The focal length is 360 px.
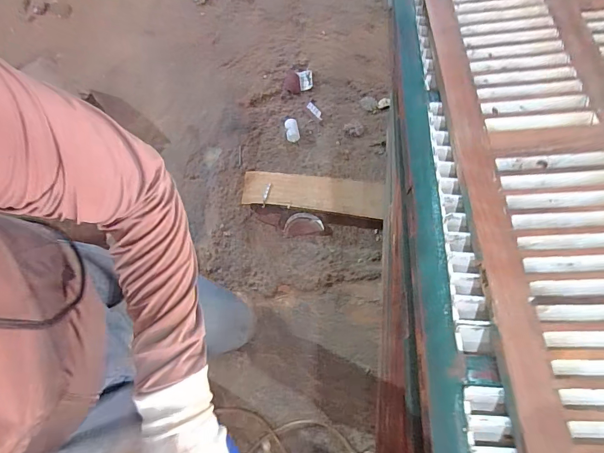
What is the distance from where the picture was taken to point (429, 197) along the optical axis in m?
0.72

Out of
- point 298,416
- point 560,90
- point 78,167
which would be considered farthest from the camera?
point 298,416

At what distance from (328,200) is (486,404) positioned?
0.91 metres

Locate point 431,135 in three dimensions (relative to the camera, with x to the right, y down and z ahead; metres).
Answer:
(0.281, -0.199, 0.787)

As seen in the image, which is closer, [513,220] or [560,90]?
[513,220]

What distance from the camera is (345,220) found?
54.43 inches

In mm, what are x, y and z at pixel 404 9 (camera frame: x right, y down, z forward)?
(284, -601, 1002)

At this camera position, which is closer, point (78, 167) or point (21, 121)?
point (21, 121)

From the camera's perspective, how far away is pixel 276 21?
176.3 cm

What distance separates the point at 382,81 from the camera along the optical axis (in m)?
1.62

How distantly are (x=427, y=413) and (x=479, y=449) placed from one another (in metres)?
0.08

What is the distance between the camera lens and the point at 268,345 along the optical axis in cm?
125.7

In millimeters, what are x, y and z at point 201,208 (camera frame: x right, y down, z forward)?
(-384, -68, 1381)

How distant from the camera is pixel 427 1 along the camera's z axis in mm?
952

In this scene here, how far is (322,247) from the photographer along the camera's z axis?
1.37m

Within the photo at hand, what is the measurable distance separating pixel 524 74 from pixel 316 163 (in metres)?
0.83

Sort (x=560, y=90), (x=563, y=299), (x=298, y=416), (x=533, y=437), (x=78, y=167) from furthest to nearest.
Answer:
(x=298, y=416) > (x=560, y=90) > (x=563, y=299) > (x=533, y=437) > (x=78, y=167)

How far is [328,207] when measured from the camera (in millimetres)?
1367

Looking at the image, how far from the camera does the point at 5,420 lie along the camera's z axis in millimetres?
235

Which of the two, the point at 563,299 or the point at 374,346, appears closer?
the point at 563,299

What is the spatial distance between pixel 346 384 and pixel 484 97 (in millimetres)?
934

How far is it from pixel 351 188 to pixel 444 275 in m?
0.78

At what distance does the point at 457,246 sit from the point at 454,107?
308 millimetres
